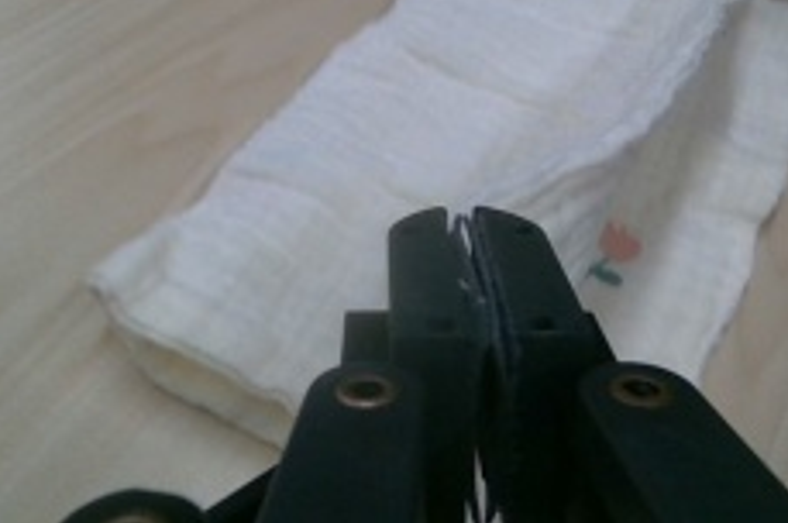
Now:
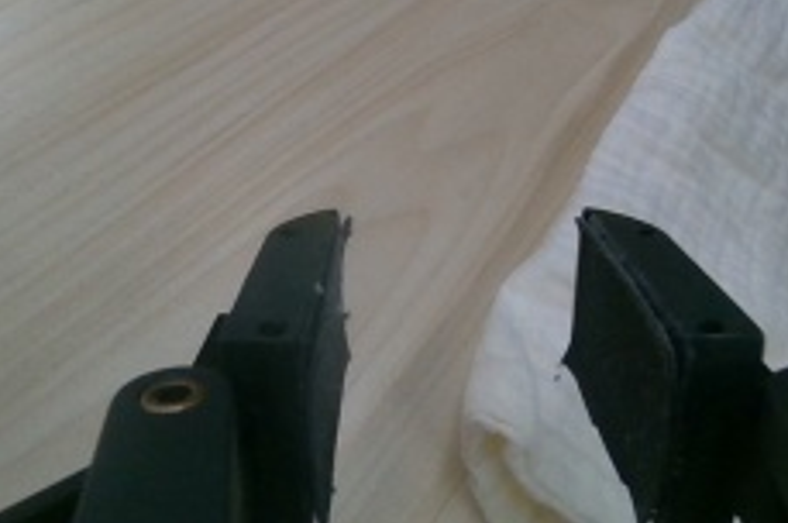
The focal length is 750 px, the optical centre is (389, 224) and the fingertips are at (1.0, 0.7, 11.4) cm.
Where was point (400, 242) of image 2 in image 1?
[190, 153]
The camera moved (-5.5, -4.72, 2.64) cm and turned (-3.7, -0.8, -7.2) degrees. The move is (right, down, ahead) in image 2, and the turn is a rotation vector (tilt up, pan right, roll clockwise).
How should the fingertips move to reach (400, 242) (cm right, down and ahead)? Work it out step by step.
Same point in image 1: (190, 153)
Lens distortion: small
Without the rotation = (190, 153) rotated by (3.7, 0.8, 7.2) degrees = (213, 80)
Parallax in x = 213 - 400 = -187 px
Pixels from centre = 213 - 389 = -176 px
Depth = (focal length * move right - pixels from centre * move ahead) / parallax = (750 * (-5.5) - (-176) * 2.64) / (-187) = (-4125 - (-464.64)) / (-187) = -3660.36 / (-187) = 19.6 cm
Right of the camera = (x - centre x) * depth / focal length = (400 - 389) * 19.6 / 750 = 0.3 cm
Down from the camera = (y - centre y) * depth / focal length = (242 - 224) * 19.6 / 750 = 0.5 cm
Offset = (right, down, depth) - fingertips = (0.3, 0.5, 19.6) - (1.0, 0.7, 11.4) = (-0.7, -0.2, 8.2) cm
Between the fingers? no
